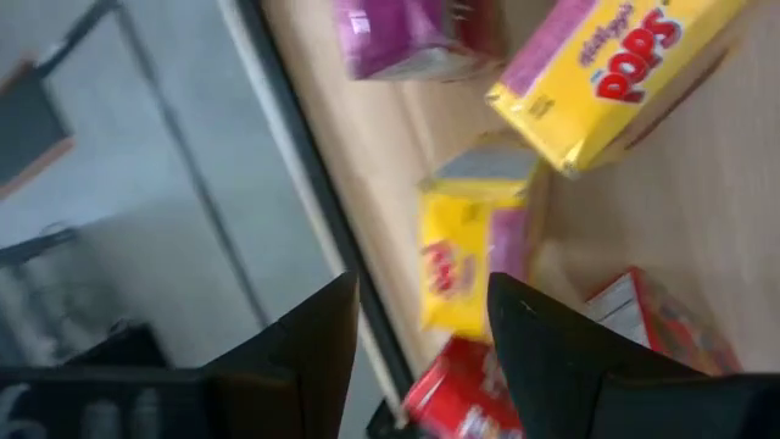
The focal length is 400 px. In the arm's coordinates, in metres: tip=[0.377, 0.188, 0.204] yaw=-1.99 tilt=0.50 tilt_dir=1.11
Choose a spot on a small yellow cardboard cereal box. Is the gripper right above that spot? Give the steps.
Small yellow cardboard cereal box: at (483, 201)
Spot straight below the gripper: (473, 244)
Gap right in the picture ≈ 0.002 m
Gap up in the picture ≈ 0.016 m
Picture right, in the arm's axes = (cos(yaw), sin(yaw)) = (cos(-1.99), sin(-1.99)) = (-0.407, -0.913)
Picture up, in the arm's axes = (-sin(yaw), cos(yaw)) = (0.913, -0.407)
Move = gap right * picture right + gap up * picture up = 0.002 * (-0.407, -0.913) + 0.016 * (0.913, -0.407) = (0.014, -0.008) m
Goal = tip + move = (0.377, 0.188) + (0.014, -0.008) = (0.391, 0.180) m
Distance to move = sqrt(0.014^2 + (-0.008)^2) = 0.016 m
Lined up (within 0.02 m)? 0.016 < 0.02, so yes
